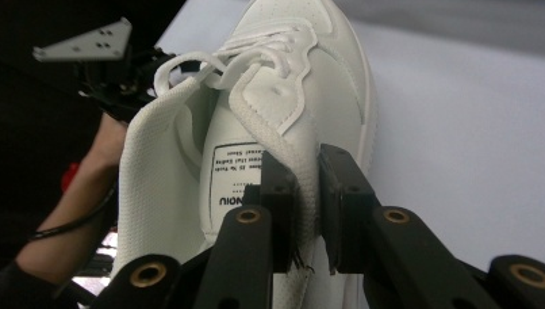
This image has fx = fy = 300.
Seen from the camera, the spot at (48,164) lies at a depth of one thousand two hundred nineteen millimetres.
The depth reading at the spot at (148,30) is one thousand two hundred four millimetres.
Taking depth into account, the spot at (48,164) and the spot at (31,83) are three hundred forty millimetres apart.
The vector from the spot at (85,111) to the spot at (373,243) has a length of one thousand three hundred ninety-six millimetres.
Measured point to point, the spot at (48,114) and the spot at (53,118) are twenty-three millimetres apart.
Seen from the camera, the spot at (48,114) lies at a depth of one thousand one hundred thirty-six millimetres.
